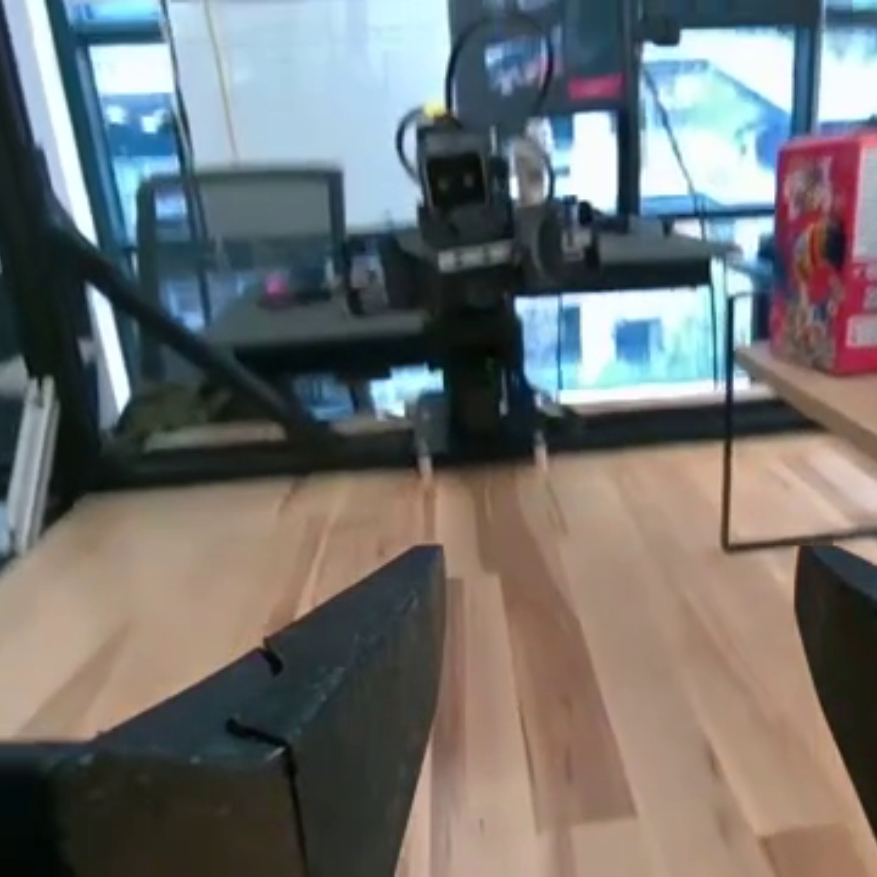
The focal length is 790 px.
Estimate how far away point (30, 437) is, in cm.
66.0
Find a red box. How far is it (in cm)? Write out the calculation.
Pixel: (851, 171)
Endpoints: (827, 372), (856, 133)
Size in the image = sqrt((856 - 827)^2 + (372 - 133)^2) = 241 px
True size ≈ 12.4 cm
Distance = focal length * true size / size in the image = 790 * 12.4 / 241 = 40.6 cm
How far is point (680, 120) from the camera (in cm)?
345.2
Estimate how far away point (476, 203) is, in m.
0.569
